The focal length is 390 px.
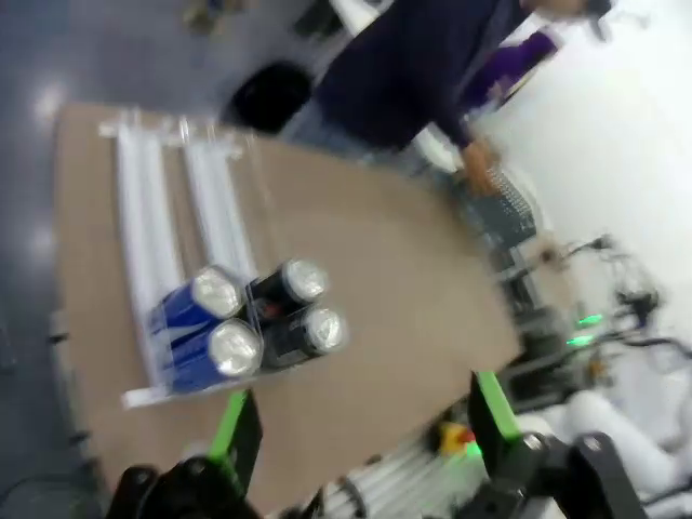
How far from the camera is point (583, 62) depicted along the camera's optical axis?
3.510m

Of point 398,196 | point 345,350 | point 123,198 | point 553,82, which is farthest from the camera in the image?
point 553,82

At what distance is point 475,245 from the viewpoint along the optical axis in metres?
1.221

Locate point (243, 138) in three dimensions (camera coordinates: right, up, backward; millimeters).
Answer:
(-185, 228, -666)

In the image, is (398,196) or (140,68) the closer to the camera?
(398,196)

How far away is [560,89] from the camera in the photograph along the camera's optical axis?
374.9 cm

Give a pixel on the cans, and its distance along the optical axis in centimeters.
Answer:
[243,325], 34.7 centimeters

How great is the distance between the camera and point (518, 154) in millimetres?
4177

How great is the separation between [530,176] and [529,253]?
2.161m

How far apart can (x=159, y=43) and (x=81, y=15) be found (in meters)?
0.444

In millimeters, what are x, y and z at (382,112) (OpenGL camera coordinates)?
(86, 367, -895)

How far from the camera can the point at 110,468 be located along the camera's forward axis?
1.035 ft

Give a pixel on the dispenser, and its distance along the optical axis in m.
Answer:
[146, 227], 0.461 m

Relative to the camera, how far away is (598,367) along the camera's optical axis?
7.777 ft

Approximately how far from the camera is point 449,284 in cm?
98.1

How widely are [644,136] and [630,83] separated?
2.089 feet

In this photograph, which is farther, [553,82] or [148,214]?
[553,82]

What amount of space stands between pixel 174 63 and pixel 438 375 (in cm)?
175.1

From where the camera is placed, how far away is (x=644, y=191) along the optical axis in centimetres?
319.4
